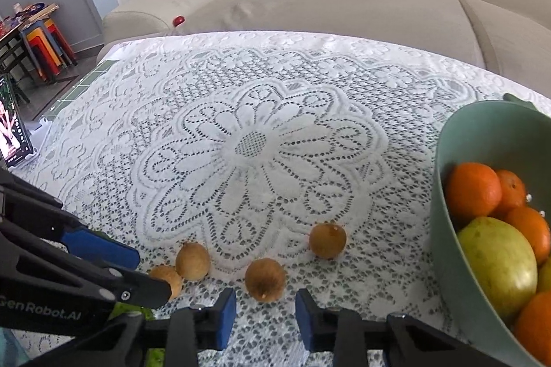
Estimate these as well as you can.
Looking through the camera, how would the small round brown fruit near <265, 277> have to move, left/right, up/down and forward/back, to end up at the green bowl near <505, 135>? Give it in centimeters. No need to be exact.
right by 19, up by 11, back by 2
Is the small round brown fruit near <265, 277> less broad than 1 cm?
No
